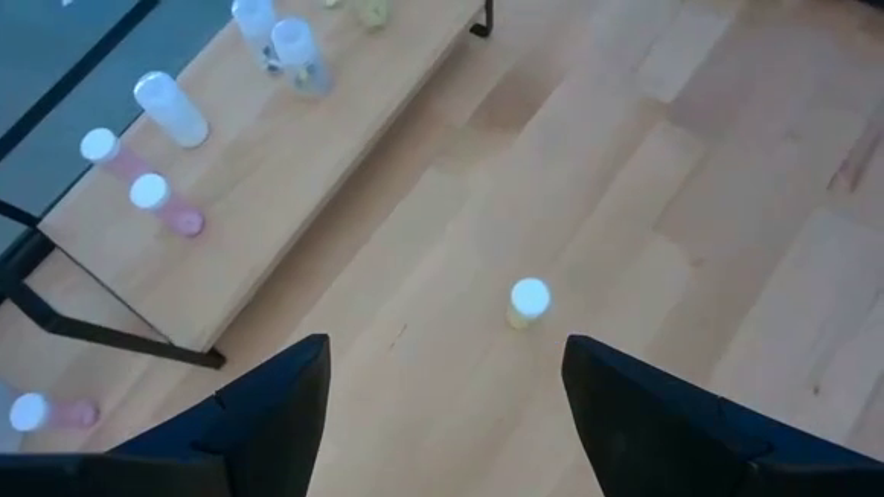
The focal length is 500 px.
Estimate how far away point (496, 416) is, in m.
0.380
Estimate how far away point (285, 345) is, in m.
0.415
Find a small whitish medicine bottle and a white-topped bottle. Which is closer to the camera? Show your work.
Small whitish medicine bottle: pixel (529, 290), depth ~ 34.3 cm
White-topped bottle: pixel (168, 105), depth ~ 38.6 cm
Comparison: 34.3 < 38.6
Closer: small whitish medicine bottle
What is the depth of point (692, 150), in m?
0.428
